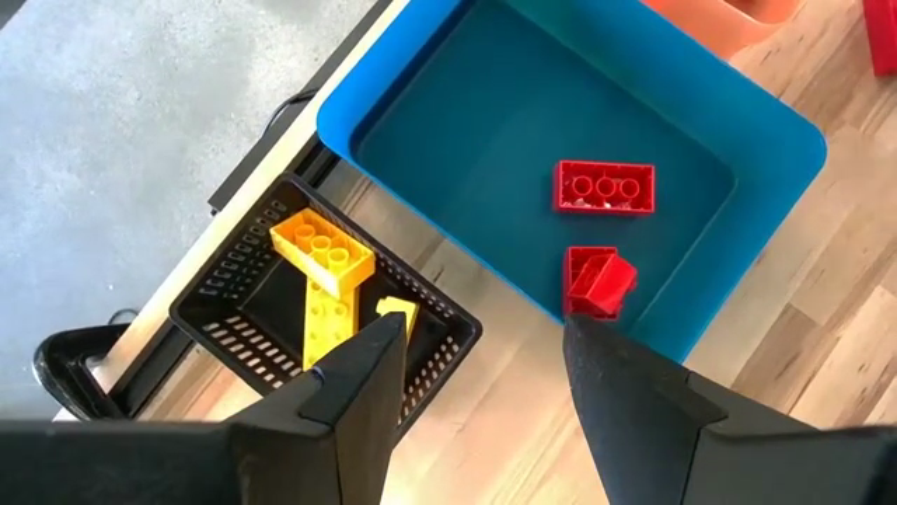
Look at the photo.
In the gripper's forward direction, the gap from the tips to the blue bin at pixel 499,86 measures 10.3 in.
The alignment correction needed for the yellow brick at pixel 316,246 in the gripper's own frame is 3.9 in left and 1.5 in down.
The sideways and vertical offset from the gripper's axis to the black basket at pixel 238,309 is 6.2 in left and 3.4 in down.
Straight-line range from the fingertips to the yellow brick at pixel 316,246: 8.3 in.
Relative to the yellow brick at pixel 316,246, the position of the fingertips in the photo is lower.
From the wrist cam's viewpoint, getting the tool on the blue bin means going up.
